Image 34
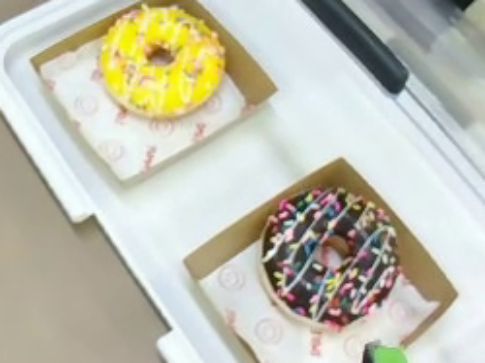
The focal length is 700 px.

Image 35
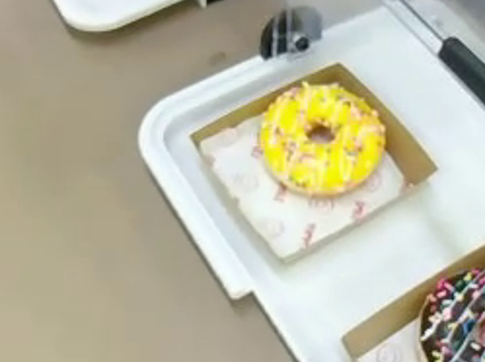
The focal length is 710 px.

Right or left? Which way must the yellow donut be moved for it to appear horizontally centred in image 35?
left
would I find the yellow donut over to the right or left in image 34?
left
